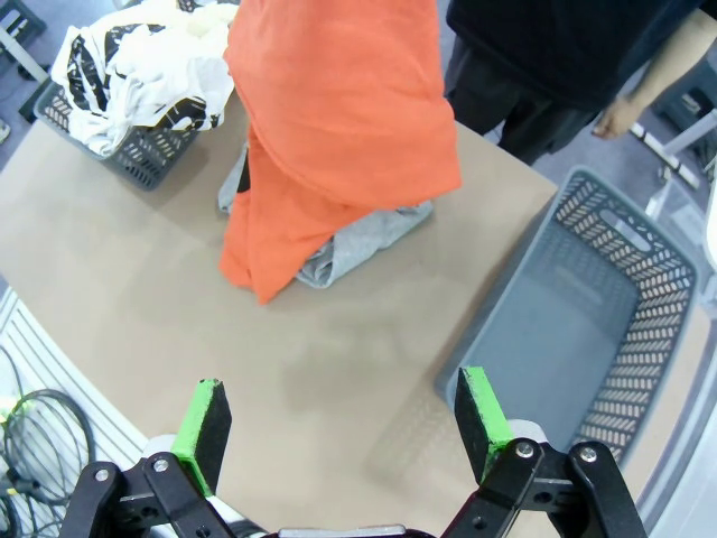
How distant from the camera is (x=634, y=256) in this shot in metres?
0.447

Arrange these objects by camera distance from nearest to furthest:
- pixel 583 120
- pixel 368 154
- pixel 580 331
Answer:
1. pixel 368 154
2. pixel 580 331
3. pixel 583 120

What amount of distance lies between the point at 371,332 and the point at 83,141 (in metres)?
0.432

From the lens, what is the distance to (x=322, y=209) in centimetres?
35.5

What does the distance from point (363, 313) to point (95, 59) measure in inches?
18.54

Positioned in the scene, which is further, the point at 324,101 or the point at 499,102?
the point at 499,102

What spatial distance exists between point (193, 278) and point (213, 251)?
0.043 meters

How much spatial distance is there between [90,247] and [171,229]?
141 millimetres

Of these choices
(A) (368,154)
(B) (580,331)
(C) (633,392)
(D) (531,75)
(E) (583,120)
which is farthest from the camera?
(E) (583,120)

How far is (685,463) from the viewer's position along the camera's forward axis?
1258 mm

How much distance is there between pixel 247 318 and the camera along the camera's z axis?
0.486 metres

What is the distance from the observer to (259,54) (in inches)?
9.21

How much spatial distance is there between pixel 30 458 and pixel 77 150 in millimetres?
604

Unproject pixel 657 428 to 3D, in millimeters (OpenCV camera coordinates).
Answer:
(435, 219, 454)

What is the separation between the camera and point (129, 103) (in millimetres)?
384

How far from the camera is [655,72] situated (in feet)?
1.766

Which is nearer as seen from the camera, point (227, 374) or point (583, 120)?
point (227, 374)

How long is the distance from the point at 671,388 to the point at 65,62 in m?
0.935

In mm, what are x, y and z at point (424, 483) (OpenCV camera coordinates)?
(79, 247, 447)

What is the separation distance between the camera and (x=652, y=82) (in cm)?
55.9

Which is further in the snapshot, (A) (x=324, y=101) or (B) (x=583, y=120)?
(B) (x=583, y=120)

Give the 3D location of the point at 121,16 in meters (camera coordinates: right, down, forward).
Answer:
(-0.320, -0.354, 0.403)

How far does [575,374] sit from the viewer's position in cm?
47.0
